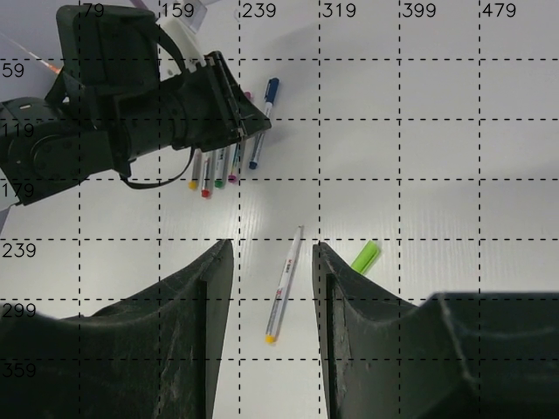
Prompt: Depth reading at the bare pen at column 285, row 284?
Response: Approximately 37.5 centimetres

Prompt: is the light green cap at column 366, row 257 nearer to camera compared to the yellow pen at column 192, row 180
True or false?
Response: True

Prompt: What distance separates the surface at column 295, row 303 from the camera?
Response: Approximately 36.9 centimetres

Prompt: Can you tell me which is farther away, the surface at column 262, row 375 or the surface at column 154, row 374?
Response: The surface at column 262, row 375

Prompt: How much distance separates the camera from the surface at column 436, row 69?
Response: Approximately 39.8 centimetres

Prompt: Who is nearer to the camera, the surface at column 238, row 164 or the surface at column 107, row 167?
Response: The surface at column 107, row 167

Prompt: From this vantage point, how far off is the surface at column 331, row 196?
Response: Approximately 39.5 centimetres

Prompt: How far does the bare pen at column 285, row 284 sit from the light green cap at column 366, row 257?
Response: Approximately 9.2 centimetres

